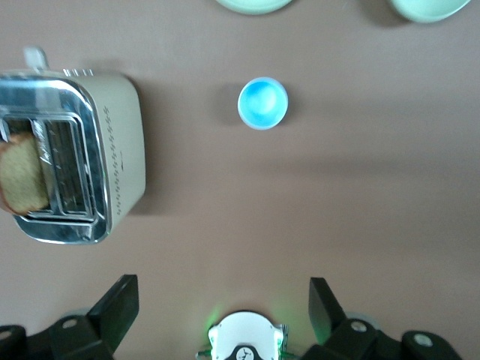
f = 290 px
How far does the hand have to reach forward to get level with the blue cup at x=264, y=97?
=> 13.8 in along the approach axis.
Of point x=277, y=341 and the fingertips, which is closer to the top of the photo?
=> The fingertips are closer to the top edge than point x=277, y=341.
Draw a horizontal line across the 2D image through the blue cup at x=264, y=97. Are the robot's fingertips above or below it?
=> The robot's fingertips appear below the blue cup at x=264, y=97 in the 2D image.
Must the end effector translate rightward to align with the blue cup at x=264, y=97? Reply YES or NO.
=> YES
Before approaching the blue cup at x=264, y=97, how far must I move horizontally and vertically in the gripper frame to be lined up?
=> It's 1.9 in right and 7.0 in up in the gripper's frame.
